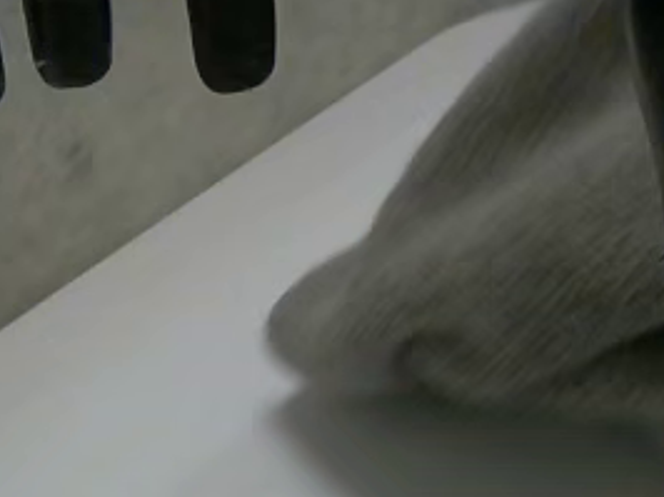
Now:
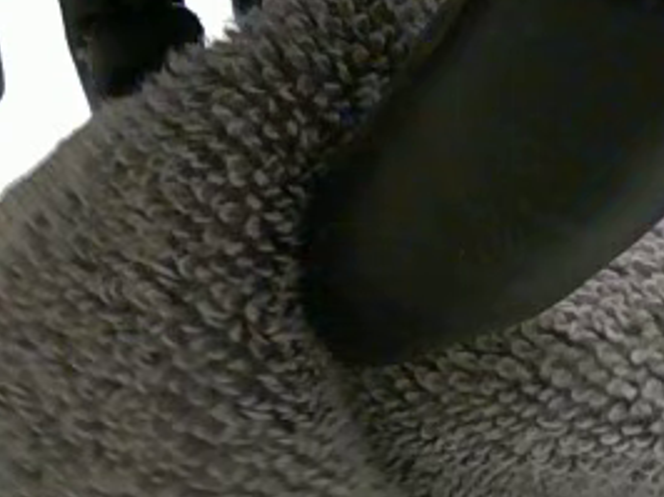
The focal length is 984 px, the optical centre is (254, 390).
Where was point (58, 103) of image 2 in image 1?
out of view
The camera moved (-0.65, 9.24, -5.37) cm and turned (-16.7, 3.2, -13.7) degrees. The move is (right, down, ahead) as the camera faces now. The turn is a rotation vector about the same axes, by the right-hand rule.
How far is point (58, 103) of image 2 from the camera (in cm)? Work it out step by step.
Same point in image 1: out of view, so can't triangulate
Estimated depth ≈ 44.9 cm
